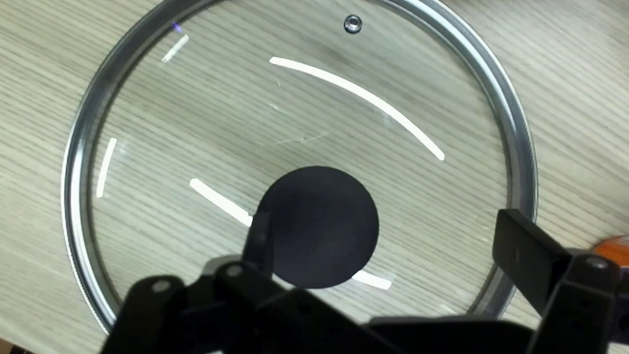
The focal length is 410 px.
For the spot at pixel 144,306 and the spot at pixel 443,82, which is farther from the camera? -> Looks like the spot at pixel 443,82.
What's the depth to the spot at pixel 195,208? -> Approximately 0.249 m.
Could you estimate how much farther the spot at pixel 373,55 is from the camera than the spot at pixel 556,346? -> The spot at pixel 373,55 sits 0.172 m further back.
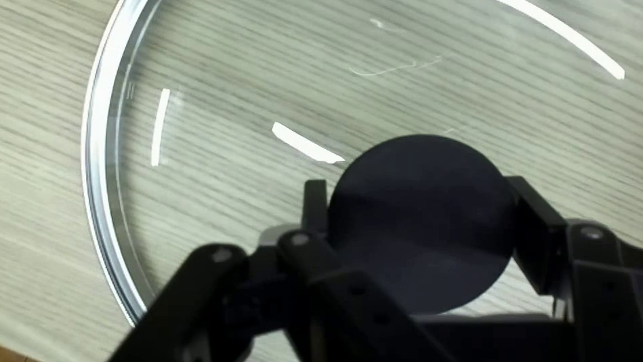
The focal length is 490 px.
For the spot at pixel 450,81 and the spot at pixel 395,282, which is farther from the camera? -> Looks like the spot at pixel 450,81.
What's the depth to the spot at pixel 602,167? -> Approximately 0.234 m.
Could you estimate how much farther the spot at pixel 534,117 is from the camera than the spot at pixel 316,236? -> The spot at pixel 534,117 sits 0.107 m further back.
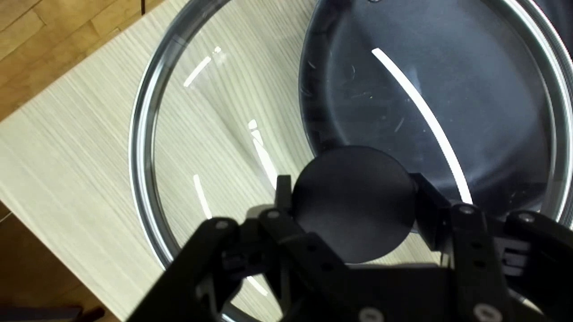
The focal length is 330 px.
For the spot at pixel 10,264 and the spot at pixel 120,236, which is farther from the camera? -> Looks like the spot at pixel 10,264.
What's the depth to the spot at pixel 391,186? -> Approximately 0.149 m.
Could you estimate how much farther the spot at pixel 65,142 is from the camera than the spot at pixel 272,223? -> The spot at pixel 65,142 sits 0.227 m further back.
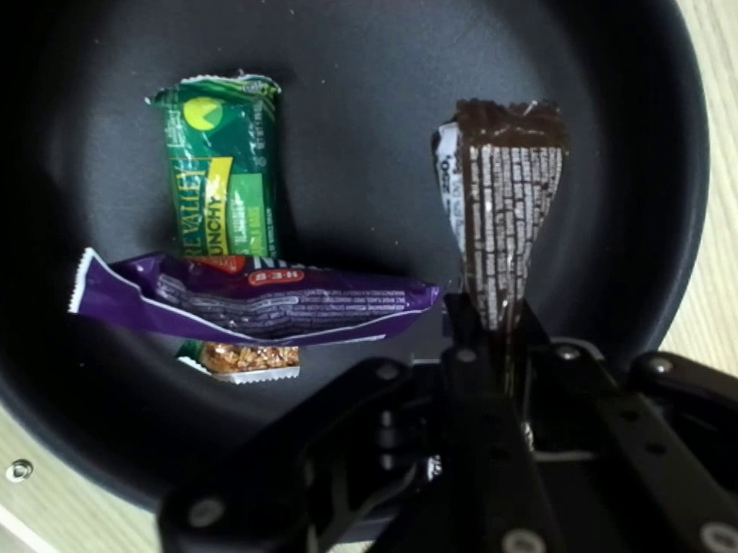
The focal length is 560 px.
For the spot at pixel 659,41 and the spot at pixel 370,323, which is farther from the camera? -> Looks like the spot at pixel 370,323.
What's the depth to the spot at pixel 572,157? -> Approximately 0.257 m.
Could you estimate how much farther the spot at pixel 21,511 is from the camera than the spot at pixel 704,73? -> The spot at pixel 21,511 sits 0.051 m further back.
